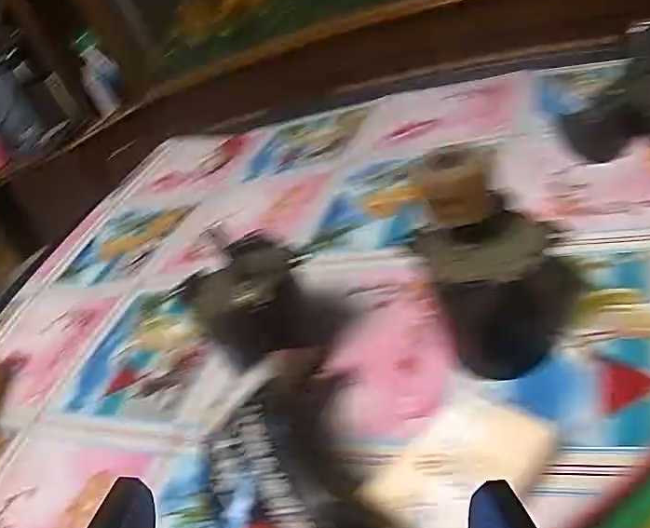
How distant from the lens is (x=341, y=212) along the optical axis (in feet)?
1.408

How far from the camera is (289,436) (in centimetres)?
19.9

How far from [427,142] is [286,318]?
26.2 centimetres

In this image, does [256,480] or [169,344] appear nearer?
[256,480]

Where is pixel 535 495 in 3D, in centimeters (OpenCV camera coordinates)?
(8.0, 8.4, 19.0)

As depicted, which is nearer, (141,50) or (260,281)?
(260,281)

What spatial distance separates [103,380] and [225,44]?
124.4cm

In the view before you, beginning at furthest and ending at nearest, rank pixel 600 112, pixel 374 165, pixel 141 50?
pixel 141 50
pixel 374 165
pixel 600 112

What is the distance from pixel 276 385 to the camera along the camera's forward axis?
0.224 metres

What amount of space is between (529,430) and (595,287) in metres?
0.108

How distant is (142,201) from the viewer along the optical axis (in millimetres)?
631

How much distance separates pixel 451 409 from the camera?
0.216 m

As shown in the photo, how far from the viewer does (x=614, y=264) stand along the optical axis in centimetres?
27.3

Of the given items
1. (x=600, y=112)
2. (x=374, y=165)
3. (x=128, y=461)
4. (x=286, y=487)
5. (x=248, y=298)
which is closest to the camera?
(x=286, y=487)

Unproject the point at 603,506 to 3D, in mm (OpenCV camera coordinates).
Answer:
(92, 76, 157)

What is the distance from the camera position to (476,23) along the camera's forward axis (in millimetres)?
1119

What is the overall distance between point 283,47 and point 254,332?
1.176m

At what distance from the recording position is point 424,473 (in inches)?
7.71

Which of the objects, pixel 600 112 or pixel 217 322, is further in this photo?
pixel 600 112

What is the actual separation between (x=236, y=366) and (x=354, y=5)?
1200 millimetres

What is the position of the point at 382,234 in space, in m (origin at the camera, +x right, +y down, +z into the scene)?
(0.038, -0.020, 0.382)

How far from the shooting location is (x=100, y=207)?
66.3 cm

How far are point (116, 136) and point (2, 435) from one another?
1360 mm
